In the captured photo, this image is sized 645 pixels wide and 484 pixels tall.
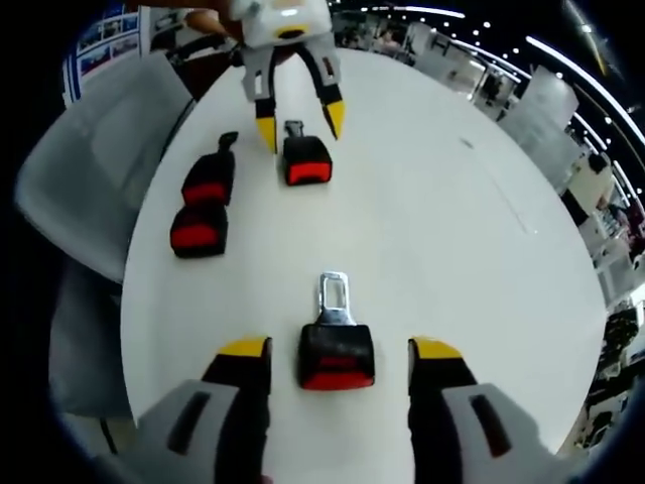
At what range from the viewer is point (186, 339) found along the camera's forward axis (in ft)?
0.439

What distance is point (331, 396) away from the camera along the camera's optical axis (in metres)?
0.132

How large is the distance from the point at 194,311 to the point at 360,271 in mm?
150

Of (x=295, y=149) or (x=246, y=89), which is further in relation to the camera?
(x=295, y=149)

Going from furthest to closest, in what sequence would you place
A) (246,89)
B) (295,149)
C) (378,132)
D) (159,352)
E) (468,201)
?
(378,132) → (468,201) → (295,149) → (246,89) → (159,352)

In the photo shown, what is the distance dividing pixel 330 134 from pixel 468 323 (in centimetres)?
31.1

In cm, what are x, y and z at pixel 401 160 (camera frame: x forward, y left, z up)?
(28.7, -10.7, 12.9)

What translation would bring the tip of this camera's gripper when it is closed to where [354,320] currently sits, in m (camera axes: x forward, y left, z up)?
(0.039, -0.016, 0.003)

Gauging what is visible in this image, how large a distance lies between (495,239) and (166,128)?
581mm

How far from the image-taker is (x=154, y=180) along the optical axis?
209 mm

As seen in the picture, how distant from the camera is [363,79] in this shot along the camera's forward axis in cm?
53.0

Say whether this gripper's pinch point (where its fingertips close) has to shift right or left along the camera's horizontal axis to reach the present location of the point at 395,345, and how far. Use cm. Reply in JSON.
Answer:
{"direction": "right", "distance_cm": 5.1}

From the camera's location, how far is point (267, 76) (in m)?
0.158

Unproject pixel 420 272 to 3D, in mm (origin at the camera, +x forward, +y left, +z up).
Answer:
(195, -90, -25)

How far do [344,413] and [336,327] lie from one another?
75mm

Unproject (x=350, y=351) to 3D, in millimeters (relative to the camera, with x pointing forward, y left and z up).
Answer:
(123, -13, -65)

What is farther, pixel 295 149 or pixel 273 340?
pixel 295 149

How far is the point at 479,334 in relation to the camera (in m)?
0.168

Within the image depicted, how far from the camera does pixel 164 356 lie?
121mm

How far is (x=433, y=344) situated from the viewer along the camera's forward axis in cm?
8.9

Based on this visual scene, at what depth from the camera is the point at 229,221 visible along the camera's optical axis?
0.194 meters

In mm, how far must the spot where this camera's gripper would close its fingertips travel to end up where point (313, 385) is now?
33

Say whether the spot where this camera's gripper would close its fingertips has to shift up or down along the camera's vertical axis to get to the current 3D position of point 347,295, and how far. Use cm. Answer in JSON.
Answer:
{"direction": "up", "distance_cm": 2.3}

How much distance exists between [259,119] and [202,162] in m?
0.078

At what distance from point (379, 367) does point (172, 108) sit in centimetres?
53.0

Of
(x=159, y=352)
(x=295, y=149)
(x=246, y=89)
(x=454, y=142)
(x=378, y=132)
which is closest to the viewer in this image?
(x=159, y=352)
